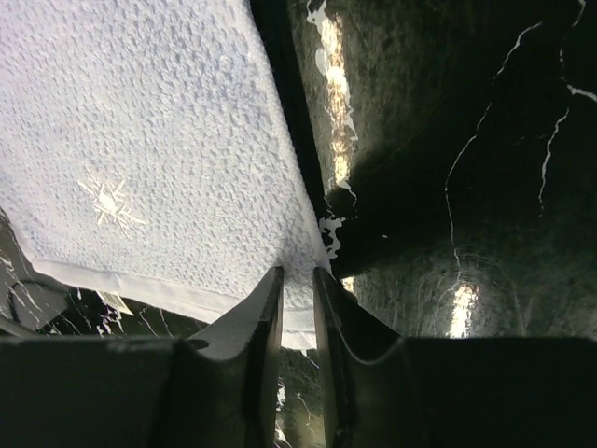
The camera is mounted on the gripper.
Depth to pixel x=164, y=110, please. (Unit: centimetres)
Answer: 13.4 cm
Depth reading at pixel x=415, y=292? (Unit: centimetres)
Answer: 13.4 cm
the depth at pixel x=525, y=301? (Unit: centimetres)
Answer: 11.6 cm
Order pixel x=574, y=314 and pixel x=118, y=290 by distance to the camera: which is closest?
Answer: Pixel x=574, y=314
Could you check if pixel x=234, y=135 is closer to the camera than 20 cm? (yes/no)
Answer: Yes
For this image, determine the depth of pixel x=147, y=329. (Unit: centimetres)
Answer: 27.1 cm
